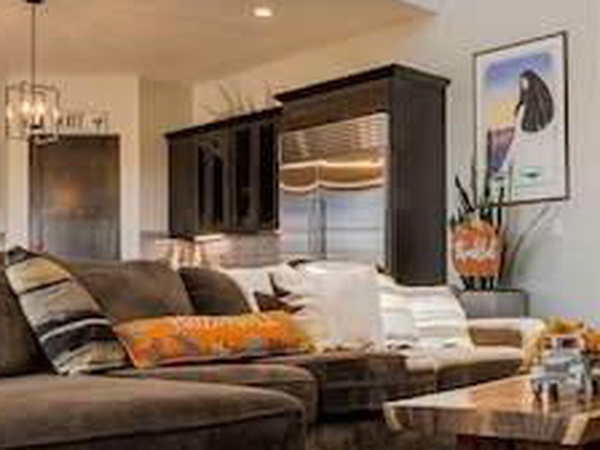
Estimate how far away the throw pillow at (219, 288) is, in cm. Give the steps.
Opposite edges: (177, 270), (253, 311)
Physical size ≈ 38.2 cm
Apparent size = sqrt((253 - 177)^2 + (311 - 270)^2) = 86 px
Focal length ≈ 860 px
Distance = focal length * physical size / apparent size = 860 * 38.2 / 86 = 382.0 cm
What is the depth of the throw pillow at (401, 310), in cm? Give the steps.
Opposite edges: (387, 275), (398, 348)
Physical size ≈ 37.5 cm
Apparent size = sqrt((398 - 387)^2 + (348 - 275)^2) = 74 px
Distance = focal length * physical size / apparent size = 860 * 37.5 / 74 = 435.8 cm
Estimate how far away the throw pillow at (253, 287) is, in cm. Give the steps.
Opposite edges: (220, 271), (294, 307)
Physical size ≈ 38.8 cm
Apparent size = sqrt((294 - 220)^2 + (307 - 271)^2) = 82 px
Distance = focal length * physical size / apparent size = 860 * 38.8 / 82 = 406.9 cm
